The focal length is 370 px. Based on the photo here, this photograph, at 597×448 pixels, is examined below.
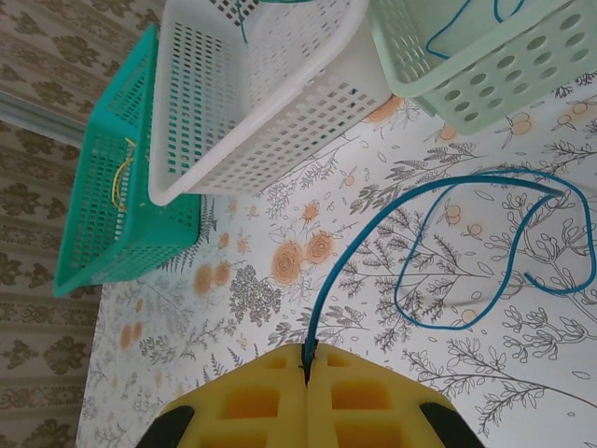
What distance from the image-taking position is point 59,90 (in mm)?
707

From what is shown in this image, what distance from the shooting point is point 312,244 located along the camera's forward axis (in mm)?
331

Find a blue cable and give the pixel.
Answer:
(419, 191)

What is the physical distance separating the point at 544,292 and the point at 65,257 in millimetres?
597

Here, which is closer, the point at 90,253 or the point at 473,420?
the point at 473,420

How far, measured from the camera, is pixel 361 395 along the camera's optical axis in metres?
0.073

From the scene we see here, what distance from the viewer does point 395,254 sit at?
267 millimetres

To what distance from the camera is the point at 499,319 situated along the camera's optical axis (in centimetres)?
20.9

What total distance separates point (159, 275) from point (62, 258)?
15.2 cm

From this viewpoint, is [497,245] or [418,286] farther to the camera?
[418,286]

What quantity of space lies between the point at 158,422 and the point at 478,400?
20.4 centimetres

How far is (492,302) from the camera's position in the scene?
214 millimetres

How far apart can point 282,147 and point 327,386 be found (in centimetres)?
26.6

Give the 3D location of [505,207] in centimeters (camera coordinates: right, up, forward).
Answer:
(12.6, 1.0, 22.3)

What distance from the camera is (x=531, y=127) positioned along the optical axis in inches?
8.81

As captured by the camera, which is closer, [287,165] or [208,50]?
[287,165]

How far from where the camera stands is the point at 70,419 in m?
0.662

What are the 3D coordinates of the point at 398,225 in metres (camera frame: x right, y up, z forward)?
(0.073, -0.001, 0.272)
